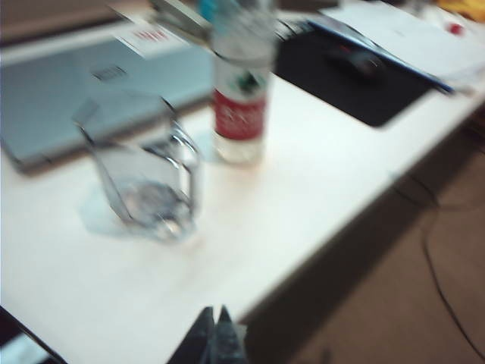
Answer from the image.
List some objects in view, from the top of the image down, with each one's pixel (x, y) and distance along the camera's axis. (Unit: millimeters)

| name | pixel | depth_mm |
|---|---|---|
| white paper sheet | [148, 41] | 572 |
| clear plastic bottle | [244, 42] | 308 |
| white paper sheet | [432, 49] | 667 |
| black mouse pad | [301, 61] | 610 |
| black cable | [261, 62] | 325 |
| black computer mouse | [363, 65] | 566 |
| silver laptop | [41, 96] | 437 |

